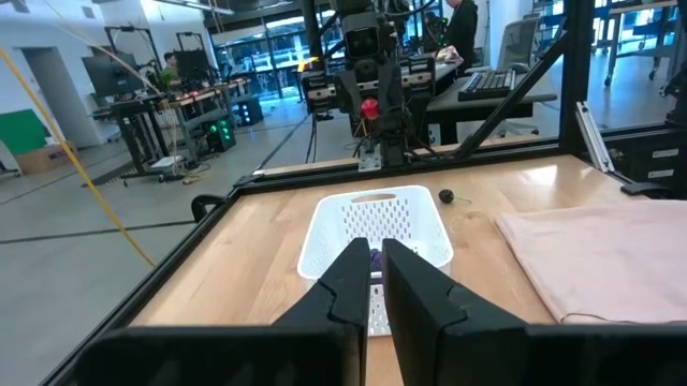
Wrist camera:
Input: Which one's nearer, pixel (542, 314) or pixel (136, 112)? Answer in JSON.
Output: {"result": "pixel (542, 314)"}
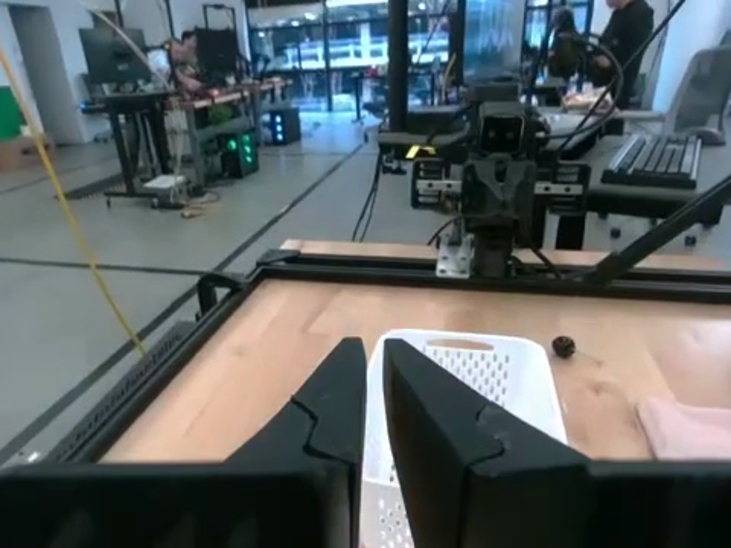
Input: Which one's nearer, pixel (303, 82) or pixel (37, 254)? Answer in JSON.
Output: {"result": "pixel (37, 254)"}
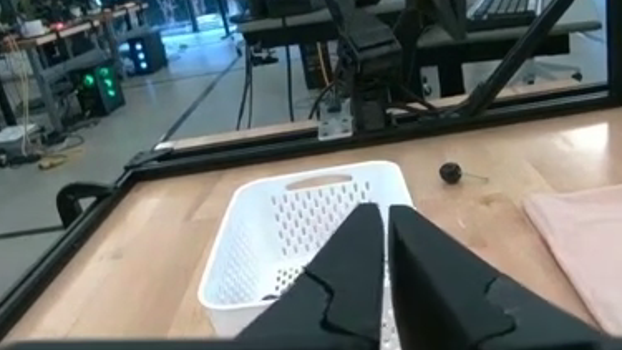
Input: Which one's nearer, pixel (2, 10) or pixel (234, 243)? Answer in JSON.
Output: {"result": "pixel (234, 243)"}
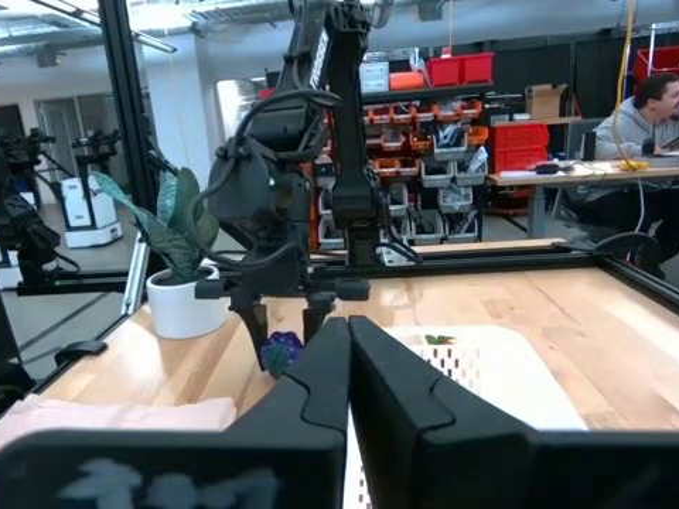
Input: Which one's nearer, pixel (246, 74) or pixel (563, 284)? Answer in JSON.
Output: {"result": "pixel (563, 284)"}
